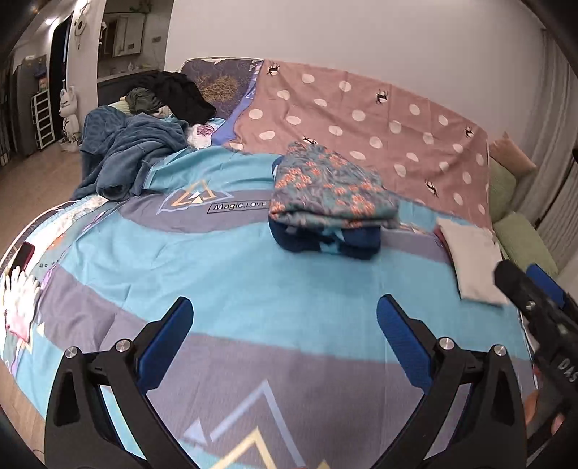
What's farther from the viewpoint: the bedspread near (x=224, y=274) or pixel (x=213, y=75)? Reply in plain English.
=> It would be pixel (x=213, y=75).
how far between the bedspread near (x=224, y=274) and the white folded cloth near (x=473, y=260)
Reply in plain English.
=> Close to 0.553 m.
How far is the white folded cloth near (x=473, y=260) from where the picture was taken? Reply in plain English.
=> 0.383 m from the camera.
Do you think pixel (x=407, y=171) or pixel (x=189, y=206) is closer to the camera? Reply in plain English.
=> The closer one is pixel (x=189, y=206).
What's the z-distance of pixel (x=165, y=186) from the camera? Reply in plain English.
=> Somewhere near 0.605 m.
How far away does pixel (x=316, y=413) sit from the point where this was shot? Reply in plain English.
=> Roughly 0.184 m.
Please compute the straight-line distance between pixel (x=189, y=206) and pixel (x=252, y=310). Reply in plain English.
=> About 0.376 m apart.
